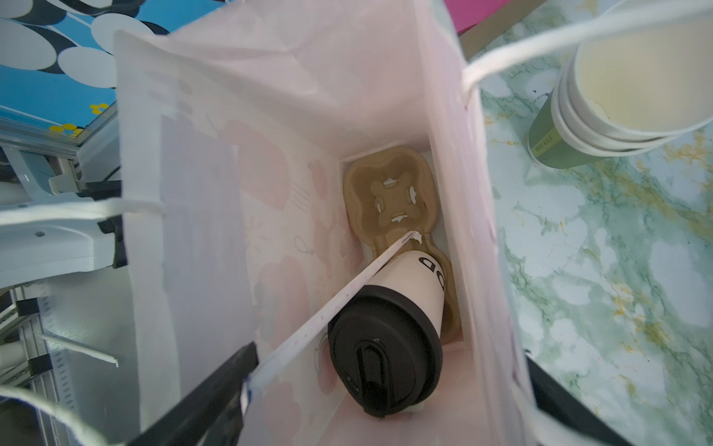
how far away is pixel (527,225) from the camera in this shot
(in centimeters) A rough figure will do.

29

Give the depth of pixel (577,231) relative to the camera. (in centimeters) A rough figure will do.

28

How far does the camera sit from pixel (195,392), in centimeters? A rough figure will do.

8

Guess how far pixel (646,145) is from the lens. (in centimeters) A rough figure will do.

17

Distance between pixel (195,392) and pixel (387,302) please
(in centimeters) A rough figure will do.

12

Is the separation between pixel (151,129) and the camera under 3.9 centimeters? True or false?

false

